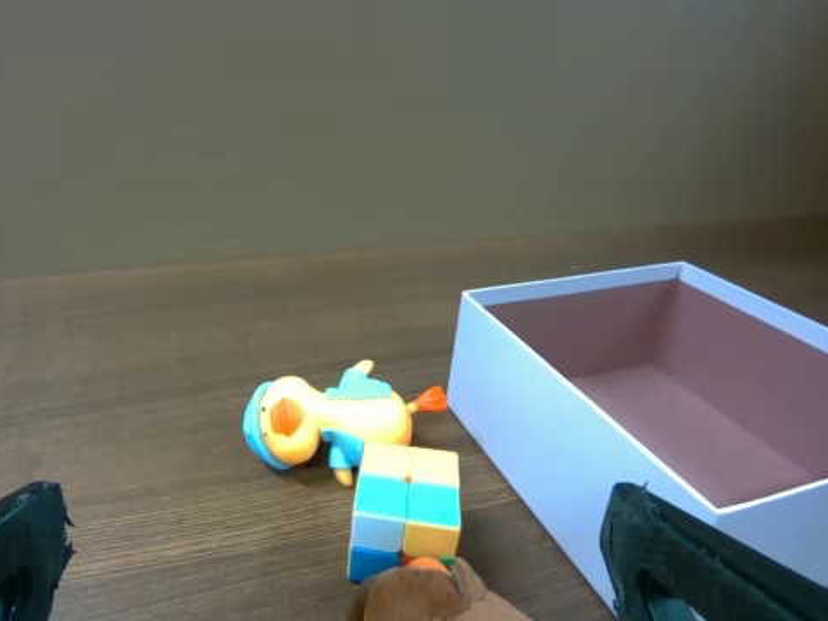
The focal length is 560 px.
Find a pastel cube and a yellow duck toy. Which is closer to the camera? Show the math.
Pastel cube: pixel (433, 464), depth: about 28.4 cm
Yellow duck toy: pixel (354, 414), depth: about 32.6 cm
Comparison: 28.4 < 32.6
Answer: pastel cube
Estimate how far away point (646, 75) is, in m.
0.645
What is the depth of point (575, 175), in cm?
68.7
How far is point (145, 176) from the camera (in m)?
0.563
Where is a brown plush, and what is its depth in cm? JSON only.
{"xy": [411, 594], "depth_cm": 20.7}
